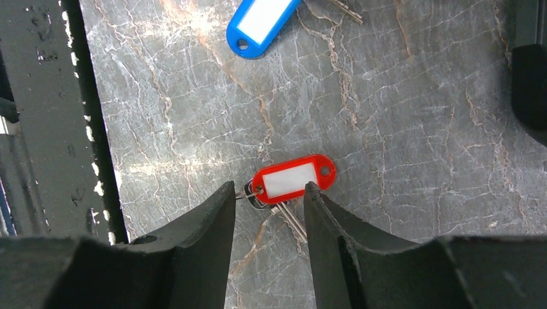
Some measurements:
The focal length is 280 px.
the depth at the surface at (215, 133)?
15.9 centimetres
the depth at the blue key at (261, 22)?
13.8 centimetres
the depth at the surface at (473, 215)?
16.7 centimetres
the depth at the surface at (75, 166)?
16.3 centimetres
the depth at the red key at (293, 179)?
14.9 centimetres
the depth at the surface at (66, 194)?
16.6 centimetres
